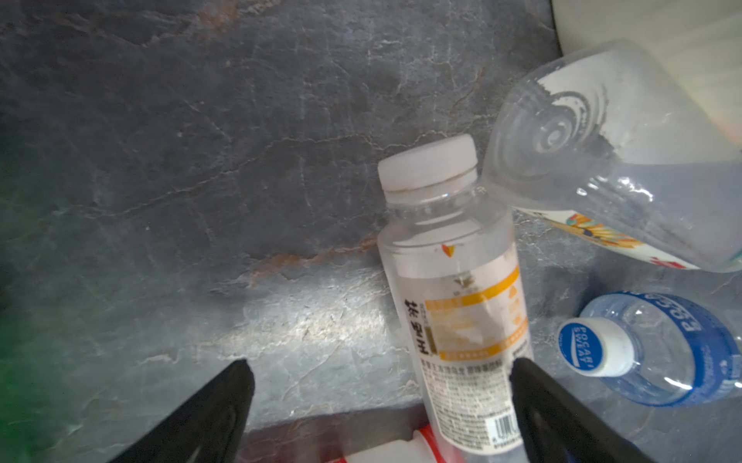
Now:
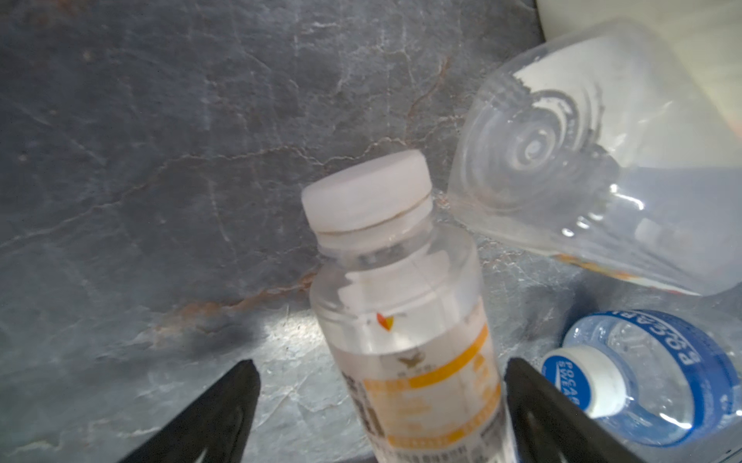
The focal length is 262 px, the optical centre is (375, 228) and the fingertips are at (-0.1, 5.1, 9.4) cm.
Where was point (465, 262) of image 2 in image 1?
[500, 217]
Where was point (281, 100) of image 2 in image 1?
[355, 98]
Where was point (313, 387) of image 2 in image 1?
[364, 336]
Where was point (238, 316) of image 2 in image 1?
[312, 268]
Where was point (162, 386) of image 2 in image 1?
[252, 320]
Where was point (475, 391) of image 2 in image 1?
[509, 315]
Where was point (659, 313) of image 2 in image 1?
[666, 294]
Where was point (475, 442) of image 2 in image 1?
[509, 358]
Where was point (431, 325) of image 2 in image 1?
[479, 255]
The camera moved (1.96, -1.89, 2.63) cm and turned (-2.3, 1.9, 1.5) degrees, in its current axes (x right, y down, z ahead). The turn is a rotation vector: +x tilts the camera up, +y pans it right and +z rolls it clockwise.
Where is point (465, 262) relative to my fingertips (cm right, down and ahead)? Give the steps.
In image 1: (500, 217)
Lens distortion: small
Corrected for the turn = (500, 217) rotated by (2.3, -1.9, -1.5) degrees = (489, 204)
Parallax in y = 204 - 262 = -58 px
Pixels from centre = 204 - 228 = -24 px
Depth = (focal length * move down - pixels from centre * move ahead) / parallax = (262 * (-1.89) - (-24) * 2.63) / (-58) = (-495.18 - (-63.12)) / (-58) = -432.06 / (-58) = 7.4 cm
Right of the camera = (x - centre x) * depth / focal length = (465 - 375) * 7.4 / 262 = 2.5 cm
Down from the camera = (y - centre y) * depth / focal length = (262 - 228) * 7.4 / 262 = 1.0 cm
Offset = (right, down, depth) - fingertips = (2.5, 1.0, 7.4) - (-0.1, 5.1, 9.4) = (2.6, -4.1, -2.0) cm
Between the fingers? no
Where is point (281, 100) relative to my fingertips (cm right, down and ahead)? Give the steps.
In image 1: (355, 98)
Lens distortion: small
Corrected for the turn = (355, 98) rotated by (2.3, -1.9, -1.5) degrees = (342, 85)
Parallax in x = 342 - 281 = 61 px
Pixels from centre = 342 - 375 = -33 px
Depth = (focal length * move right - pixels from centre * move ahead) / parallax = (262 * 1.96 - (-33) * 2.63) / 61 = (513.52 - (-86.79)) / 61 = 600.31 / 61 = 9.8 cm
Right of the camera: about -3.6 cm
Down from the camera: about -4.5 cm
Offset = (right, down, depth) - fingertips = (-3.6, -4.5, 9.8) - (-0.1, 5.1, 9.4) = (-3.5, -9.6, 0.4) cm
Between the fingers? no
